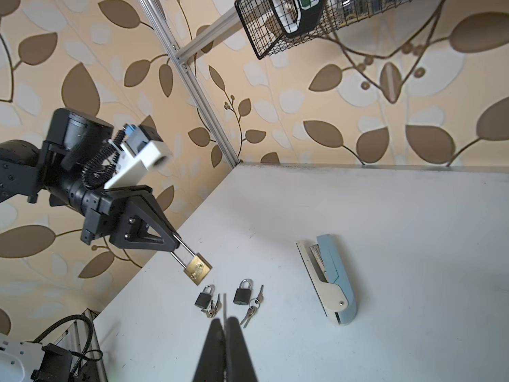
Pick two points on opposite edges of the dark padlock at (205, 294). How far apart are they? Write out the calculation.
Actual size ≈ 5.3 cm
Endpoints: (200, 307), (210, 285)
Apparent size = √((210 - 200)² + (307 - 285)²) = 24 px
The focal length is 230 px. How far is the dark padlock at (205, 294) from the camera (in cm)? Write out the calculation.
Distance = focal length · actual size / apparent size = 230 · 5.3 / 24 = 50.8 cm
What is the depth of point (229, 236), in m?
0.639
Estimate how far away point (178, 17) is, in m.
0.705
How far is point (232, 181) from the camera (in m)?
0.867
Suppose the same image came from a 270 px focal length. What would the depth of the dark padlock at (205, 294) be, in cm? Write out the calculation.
Distance = focal length · actual size / apparent size = 270 · 5.3 / 24 = 59.6 cm
